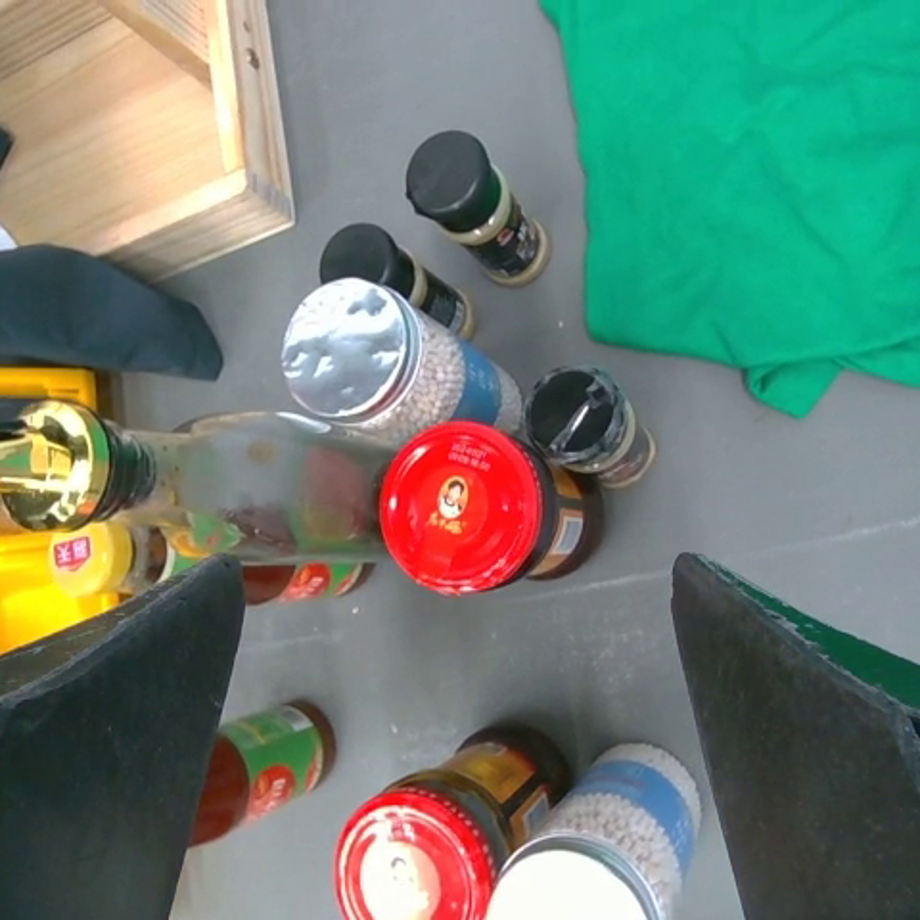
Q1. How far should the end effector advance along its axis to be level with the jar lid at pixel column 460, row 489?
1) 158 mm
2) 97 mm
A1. 2

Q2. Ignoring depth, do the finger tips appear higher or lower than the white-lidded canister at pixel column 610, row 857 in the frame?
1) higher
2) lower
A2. 1

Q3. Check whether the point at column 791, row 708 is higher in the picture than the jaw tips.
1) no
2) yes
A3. 1

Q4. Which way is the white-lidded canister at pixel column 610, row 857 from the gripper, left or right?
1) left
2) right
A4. 2

